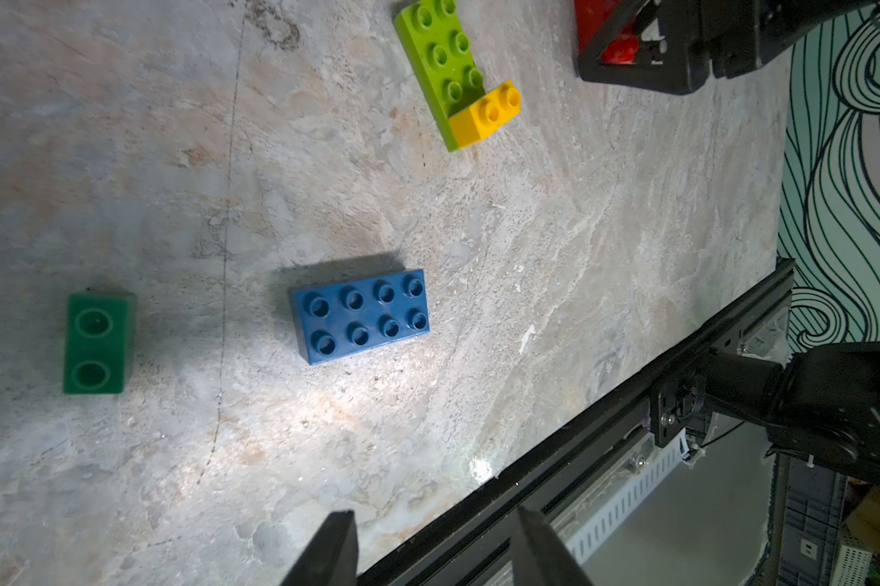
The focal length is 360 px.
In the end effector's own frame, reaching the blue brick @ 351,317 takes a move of 0.037 metres left, 0.017 metres up and 0.086 metres forward.
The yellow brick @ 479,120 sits 0.179 metres from the camera.
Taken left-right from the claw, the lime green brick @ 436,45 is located 0.002 metres right.
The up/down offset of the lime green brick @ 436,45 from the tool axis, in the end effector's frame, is 0.124 metres up.
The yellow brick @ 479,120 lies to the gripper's right.
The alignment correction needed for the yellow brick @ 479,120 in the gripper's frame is 0.023 metres right and 0.093 metres up.
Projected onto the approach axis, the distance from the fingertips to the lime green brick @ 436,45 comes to 0.156 metres.
